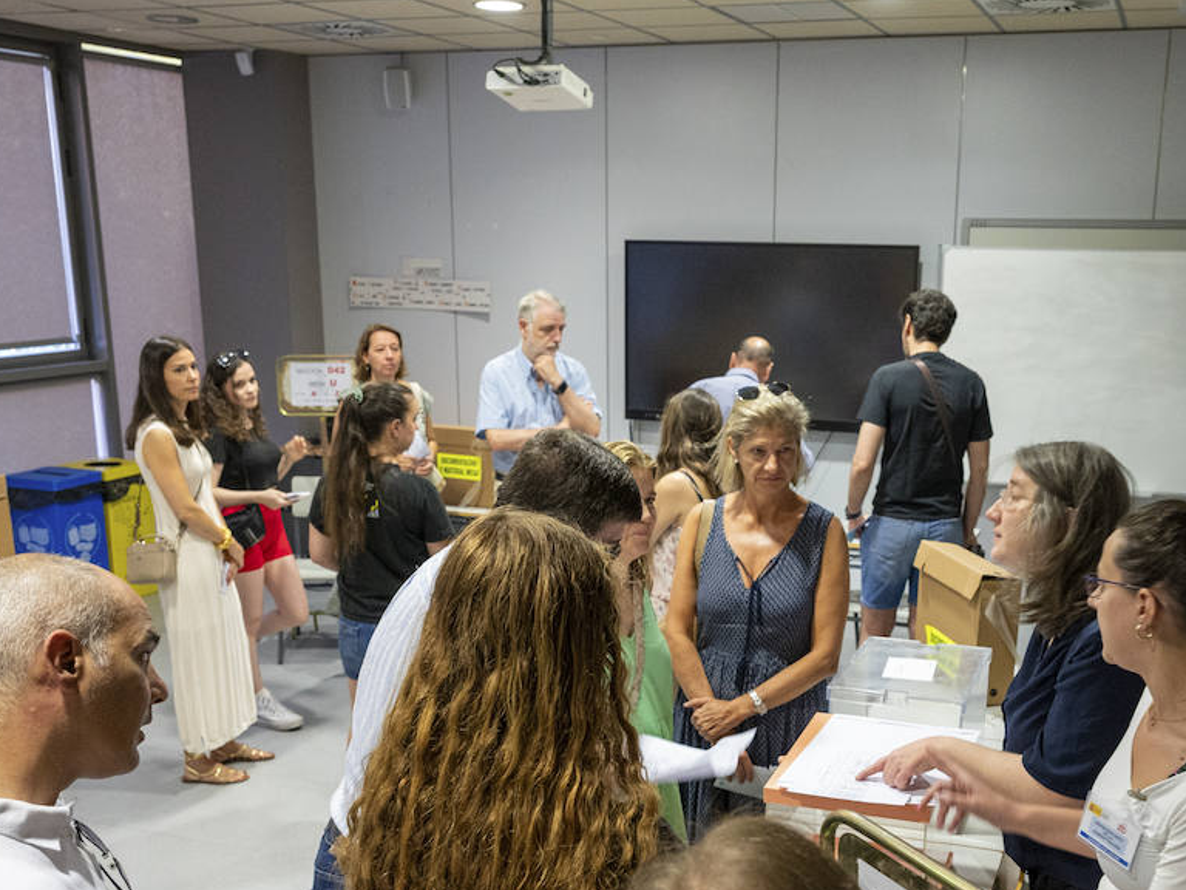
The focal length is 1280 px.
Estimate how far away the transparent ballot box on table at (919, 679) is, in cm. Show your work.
Edge pixels: (833, 678), (987, 696)
Actual span: about 32.1 cm
Span in the image = sqrt((987 - 833)^2 + (696 - 678)^2) = 155 px
Depth = focal length * actual span / span in the image = 1280 * 32.1 / 155 = 265.1 cm
